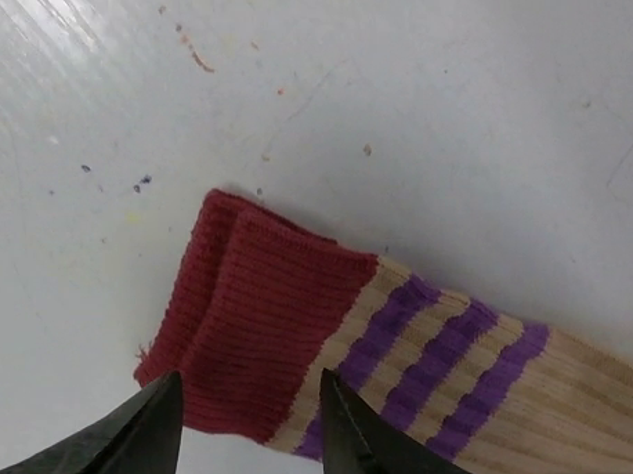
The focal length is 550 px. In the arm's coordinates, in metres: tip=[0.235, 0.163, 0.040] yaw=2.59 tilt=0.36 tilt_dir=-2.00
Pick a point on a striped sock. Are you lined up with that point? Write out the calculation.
Striped sock: pixel (520, 402)
Going straight down, the gripper lands at: (252, 357)
Error right in the image: about 0.084 m
Error up in the image: about -0.021 m
Image right, in the arm's axes = (cos(yaw), sin(yaw)) = (cos(2.59), sin(2.59)) = (-0.852, 0.524)
Image up, in the arm's axes = (-sin(yaw), cos(yaw)) = (-0.524, -0.852)
Move = error right * image right + error up * image up = 0.084 * (-0.852, 0.524) + (-0.021) * (-0.524, -0.852) = (-0.061, 0.062) m
Target = tip + move = (0.235, 0.163) + (-0.061, 0.062) = (0.174, 0.225) m
Distance to move = sqrt((-0.061)^2 + 0.062^2) = 0.087 m
Lined up (within 0.02 m)? 0.087 >= 0.02, so no
